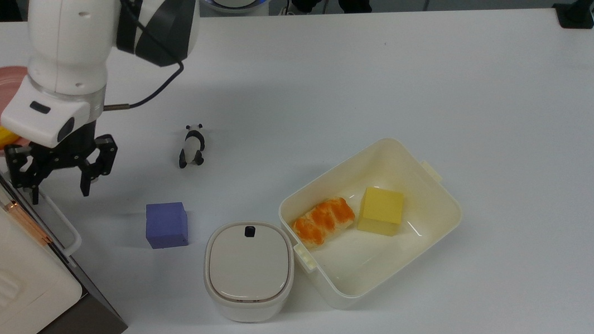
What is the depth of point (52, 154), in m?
0.66
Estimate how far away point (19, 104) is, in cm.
54.7
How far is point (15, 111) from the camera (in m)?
0.54
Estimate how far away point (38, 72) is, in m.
0.55
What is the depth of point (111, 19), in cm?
52.9
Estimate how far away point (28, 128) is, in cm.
54.0
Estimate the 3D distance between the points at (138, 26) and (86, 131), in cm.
14.6
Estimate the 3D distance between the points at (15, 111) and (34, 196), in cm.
19.0
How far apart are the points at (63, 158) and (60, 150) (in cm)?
4.7
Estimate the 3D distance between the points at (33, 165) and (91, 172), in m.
0.08
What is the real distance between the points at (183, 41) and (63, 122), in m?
0.17
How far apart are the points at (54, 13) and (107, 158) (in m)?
0.25
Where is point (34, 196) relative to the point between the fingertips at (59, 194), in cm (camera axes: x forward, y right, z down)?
-3.8, -1.9, 0.3
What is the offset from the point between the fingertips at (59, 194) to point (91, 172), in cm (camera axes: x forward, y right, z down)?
-2.3, 5.5, -3.3
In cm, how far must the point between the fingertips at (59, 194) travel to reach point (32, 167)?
7.2
